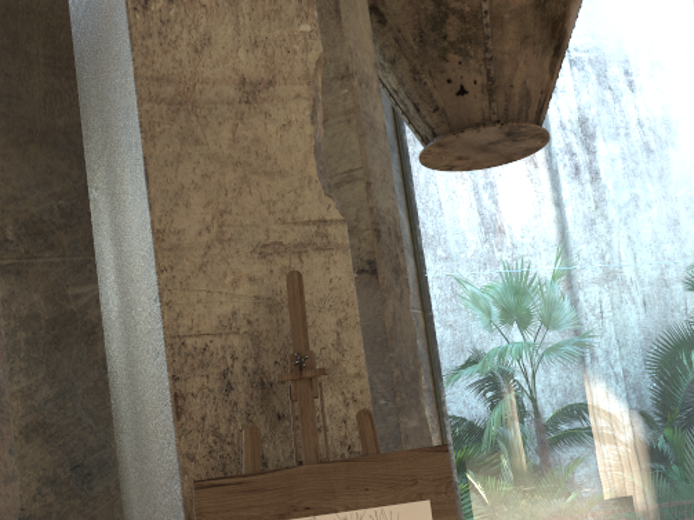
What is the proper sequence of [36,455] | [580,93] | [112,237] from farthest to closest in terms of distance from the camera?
[580,93] → [36,455] → [112,237]

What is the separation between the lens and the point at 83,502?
23.3 ft

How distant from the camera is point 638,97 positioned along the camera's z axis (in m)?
55.6

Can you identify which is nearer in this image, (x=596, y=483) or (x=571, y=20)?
(x=571, y=20)

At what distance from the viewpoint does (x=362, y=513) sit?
312 cm

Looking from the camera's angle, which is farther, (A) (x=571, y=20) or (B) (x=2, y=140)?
(A) (x=571, y=20)

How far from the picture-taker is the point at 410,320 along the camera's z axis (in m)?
5.61

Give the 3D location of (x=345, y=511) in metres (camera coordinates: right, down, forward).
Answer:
(0.00, 0.66, 3.13)

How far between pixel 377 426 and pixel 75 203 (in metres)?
2.81

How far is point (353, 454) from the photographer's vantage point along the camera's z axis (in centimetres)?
367

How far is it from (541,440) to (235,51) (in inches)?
1774

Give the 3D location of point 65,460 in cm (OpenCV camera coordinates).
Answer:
(-165, 118, 705)

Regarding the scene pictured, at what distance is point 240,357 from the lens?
364cm

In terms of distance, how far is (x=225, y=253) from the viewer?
3712 mm

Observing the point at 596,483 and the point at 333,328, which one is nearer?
the point at 333,328

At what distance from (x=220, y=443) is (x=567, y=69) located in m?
51.8

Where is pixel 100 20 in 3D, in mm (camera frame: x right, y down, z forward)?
(-855, -825, 4283)

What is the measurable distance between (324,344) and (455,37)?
3.92 metres

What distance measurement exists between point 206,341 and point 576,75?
52859mm

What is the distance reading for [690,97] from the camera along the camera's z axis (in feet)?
185

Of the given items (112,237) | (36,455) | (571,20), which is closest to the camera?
(112,237)

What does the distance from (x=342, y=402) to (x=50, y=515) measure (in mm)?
3886

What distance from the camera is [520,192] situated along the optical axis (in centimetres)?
5224
